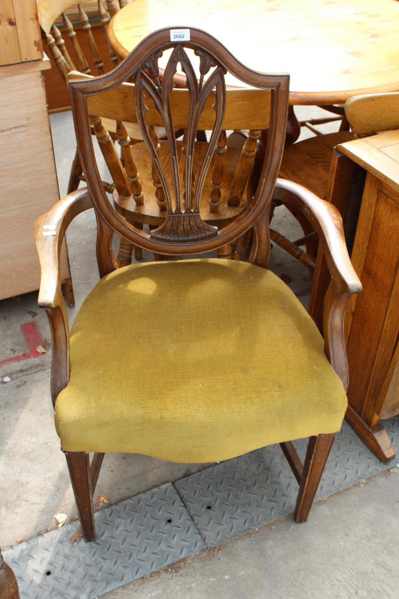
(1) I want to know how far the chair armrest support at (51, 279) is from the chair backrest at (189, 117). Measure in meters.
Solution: 0.45
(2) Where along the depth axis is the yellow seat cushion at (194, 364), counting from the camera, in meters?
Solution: 1.64
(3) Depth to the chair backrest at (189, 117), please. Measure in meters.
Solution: 1.72
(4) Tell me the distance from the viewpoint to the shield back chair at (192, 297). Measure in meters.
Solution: 1.80
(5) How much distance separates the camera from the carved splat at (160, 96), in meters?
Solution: 1.69
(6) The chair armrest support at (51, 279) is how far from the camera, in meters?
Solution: 1.58
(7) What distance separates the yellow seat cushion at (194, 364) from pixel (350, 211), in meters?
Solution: 0.61
